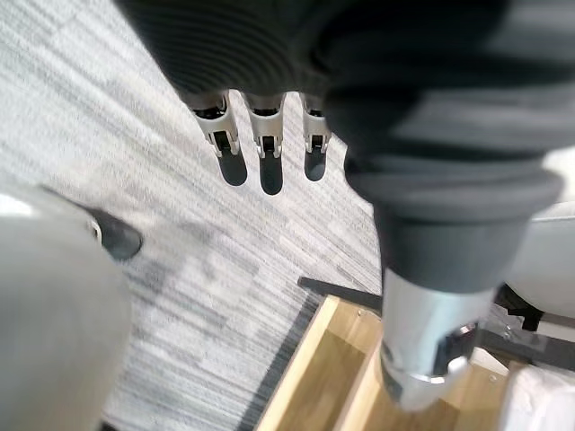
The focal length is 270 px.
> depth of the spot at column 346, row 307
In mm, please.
The camera is 538 millimetres from the spot at column 346, row 307.
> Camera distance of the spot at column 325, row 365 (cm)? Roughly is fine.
Roughly 51 centimetres.
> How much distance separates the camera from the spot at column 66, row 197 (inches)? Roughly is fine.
Close to 18 inches.
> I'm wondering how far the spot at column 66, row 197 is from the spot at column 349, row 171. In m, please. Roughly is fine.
~0.56 metres
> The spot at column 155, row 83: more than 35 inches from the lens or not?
no
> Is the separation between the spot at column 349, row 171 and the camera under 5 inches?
yes
